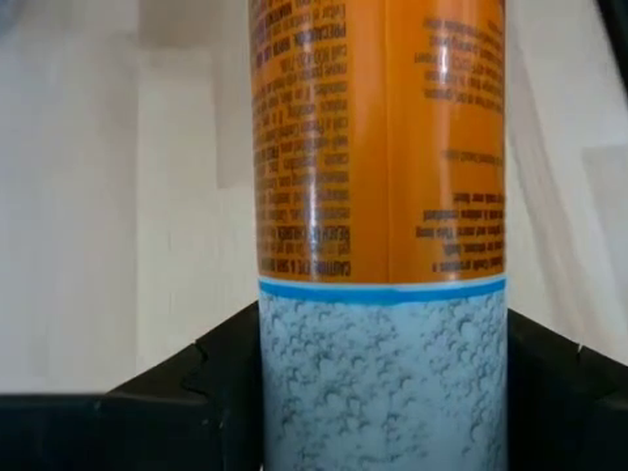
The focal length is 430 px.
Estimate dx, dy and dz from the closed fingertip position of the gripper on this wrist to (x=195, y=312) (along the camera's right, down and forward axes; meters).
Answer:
(-0.084, 0.023, 0.136)

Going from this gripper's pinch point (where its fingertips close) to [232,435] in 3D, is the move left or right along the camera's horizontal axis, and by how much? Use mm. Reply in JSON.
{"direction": "left", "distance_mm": 29}

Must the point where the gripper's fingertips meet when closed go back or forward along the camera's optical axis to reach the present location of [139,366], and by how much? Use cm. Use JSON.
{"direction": "forward", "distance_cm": 12.8}

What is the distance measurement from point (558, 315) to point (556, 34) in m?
0.208

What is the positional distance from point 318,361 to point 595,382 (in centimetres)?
4.1

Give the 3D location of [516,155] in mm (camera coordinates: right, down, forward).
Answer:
(135, -54, 275)

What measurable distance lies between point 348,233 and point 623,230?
0.280 meters

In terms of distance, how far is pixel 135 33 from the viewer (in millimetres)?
293

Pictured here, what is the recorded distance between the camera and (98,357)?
237mm

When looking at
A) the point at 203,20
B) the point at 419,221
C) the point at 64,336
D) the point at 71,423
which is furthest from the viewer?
the point at 203,20

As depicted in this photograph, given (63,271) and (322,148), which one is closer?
(322,148)

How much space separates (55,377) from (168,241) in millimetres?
93

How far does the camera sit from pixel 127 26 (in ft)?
0.968

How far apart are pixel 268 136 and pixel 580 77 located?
0.311 meters

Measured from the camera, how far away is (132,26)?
0.967ft

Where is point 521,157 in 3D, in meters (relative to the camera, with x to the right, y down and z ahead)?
(0.139, -0.052, 0.276)

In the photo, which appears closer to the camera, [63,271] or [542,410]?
[542,410]

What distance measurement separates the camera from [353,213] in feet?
0.214

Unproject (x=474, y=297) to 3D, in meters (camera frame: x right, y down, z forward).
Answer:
(0.026, 0.010, 0.067)

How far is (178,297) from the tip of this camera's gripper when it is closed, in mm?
168

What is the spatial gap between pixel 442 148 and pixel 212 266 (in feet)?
0.676

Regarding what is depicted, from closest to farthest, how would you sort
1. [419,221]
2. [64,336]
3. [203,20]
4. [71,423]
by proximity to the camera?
[71,423], [419,221], [64,336], [203,20]

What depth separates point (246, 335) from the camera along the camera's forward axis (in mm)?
80

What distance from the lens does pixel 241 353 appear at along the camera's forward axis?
0.072 m

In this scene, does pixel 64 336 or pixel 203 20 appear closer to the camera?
pixel 64 336

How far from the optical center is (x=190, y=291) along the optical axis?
0.248 metres

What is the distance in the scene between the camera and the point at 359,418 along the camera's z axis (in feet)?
0.214
